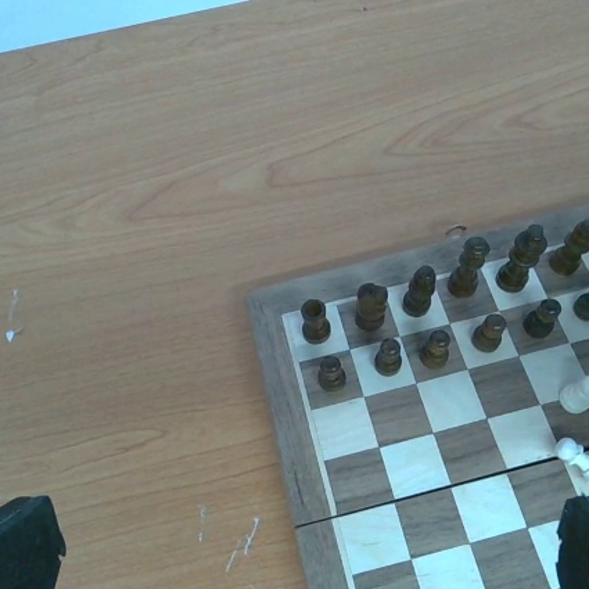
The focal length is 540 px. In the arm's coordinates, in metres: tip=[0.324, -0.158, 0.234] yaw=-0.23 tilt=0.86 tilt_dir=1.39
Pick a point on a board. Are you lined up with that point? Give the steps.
Board: pixel (415, 568)
Going straight down, the gripper lands at: (331, 561)
Gap right in the image ≈ 0.042 m
Gap up in the image ≈ -0.004 m
Image right, in the arm's axes = (cos(yaw), sin(yaw)) = (cos(-0.23), sin(-0.23)) = (0.974, -0.228)
Image up, in the arm's axes = (-sin(yaw), cos(yaw)) = (0.228, 0.974)
Move = gap right × image right + gap up × image up = 0.042 × (0.974, -0.228) + (-0.004) × (0.228, 0.974) = (0.040, -0.013) m
New position = tip + move = (0.324, -0.158) + (0.040, -0.013) = (0.364, -0.171) m
Length of the move = √(0.040² + (-0.013)²) = 0.042 m
Lined up (within 0.02 m)? 0.042 ≥ 0.02, so no
